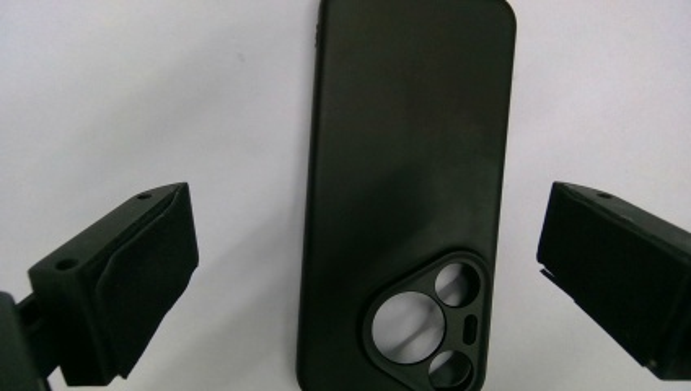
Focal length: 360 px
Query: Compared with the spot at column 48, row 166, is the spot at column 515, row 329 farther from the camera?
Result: Yes.
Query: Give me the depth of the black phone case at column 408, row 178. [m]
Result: 0.14 metres.
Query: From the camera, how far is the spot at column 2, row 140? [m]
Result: 0.13 metres.
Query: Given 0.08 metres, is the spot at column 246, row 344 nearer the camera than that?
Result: No.
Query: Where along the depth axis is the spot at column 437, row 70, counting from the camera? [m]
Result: 0.14 metres.
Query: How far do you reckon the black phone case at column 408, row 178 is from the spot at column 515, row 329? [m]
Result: 0.09 metres.
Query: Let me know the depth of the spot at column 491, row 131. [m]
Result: 0.14 metres.
